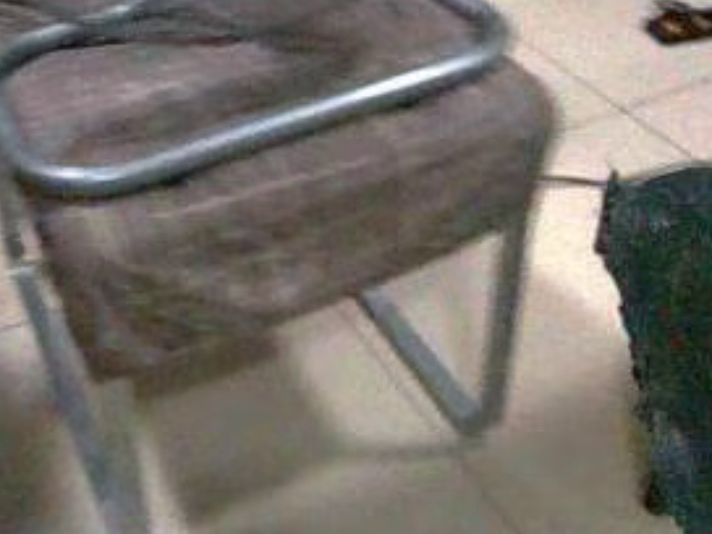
the surface at column 137, row 85 camera range: 0.778 m
camera range to the surface at column 362, row 58: 0.807 m
the surface at column 378, row 383 depth estimate: 1.139 m
sensor-to-surface at column 273, row 87 distance: 0.778 m
the surface at column 331, row 215 depth (from camera): 0.747 m
